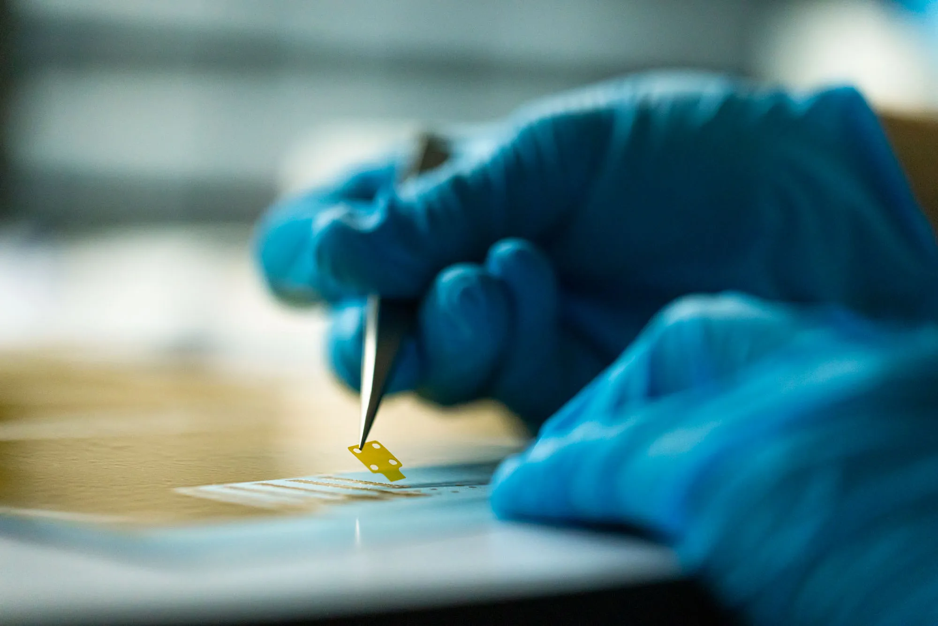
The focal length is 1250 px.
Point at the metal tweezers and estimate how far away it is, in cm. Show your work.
Position in the image: (389, 310)
Edges: (358, 446), (434, 136)
Apparent span = √((434 - 358)² + (446 - 136)²) = 319 px
Actual span ≈ 7.2 cm
Depth = focal length × actual span / apparent span = 1250 × 7.2 / 319 = 28.2 cm
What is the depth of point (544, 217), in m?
0.313
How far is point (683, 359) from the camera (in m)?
0.204
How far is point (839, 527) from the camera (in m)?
0.186
